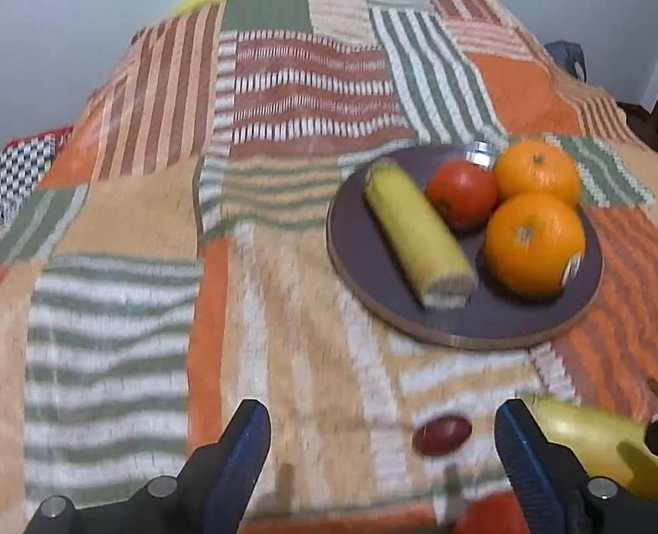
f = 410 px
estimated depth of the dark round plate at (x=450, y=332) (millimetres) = 210
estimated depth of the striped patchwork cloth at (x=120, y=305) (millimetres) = 244
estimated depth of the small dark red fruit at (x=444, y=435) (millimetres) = 168
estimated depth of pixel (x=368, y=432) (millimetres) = 188
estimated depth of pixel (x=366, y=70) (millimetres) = 429
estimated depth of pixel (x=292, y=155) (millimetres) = 357
